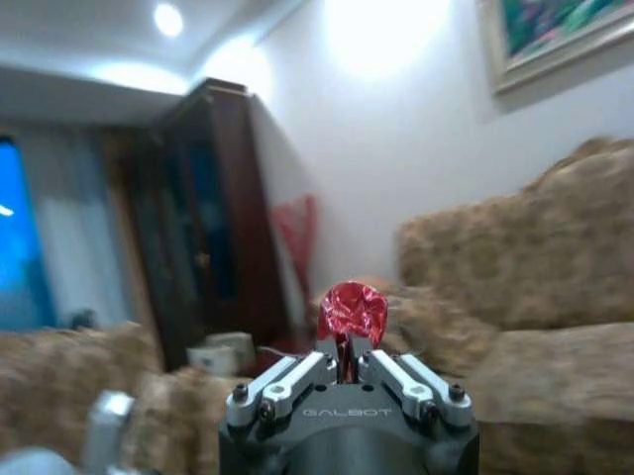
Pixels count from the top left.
For my depth test, please say which of the surface at 473,366 and the surface at 231,187 is the farther object.
A. the surface at 231,187
B. the surface at 473,366
A

Which one's nearer, the surface at 564,96 or the surface at 307,25?
A. the surface at 307,25
B. the surface at 564,96
B

How far from the surface at 159,140 is the surface at 564,96?
A. 1.97 m
B. 1.27 m
C. 3.04 m
C

Is the surface at 404,83 out past 1 m from the camera?
A. Yes
B. No
A

Please verify whether the lens is less than 2.2 m from the surface at 512,356.
A. No
B. Yes
B

what is distance between the surface at 473,366 and the surface at 307,25
A. 2.13 m
B. 1.05 m
A

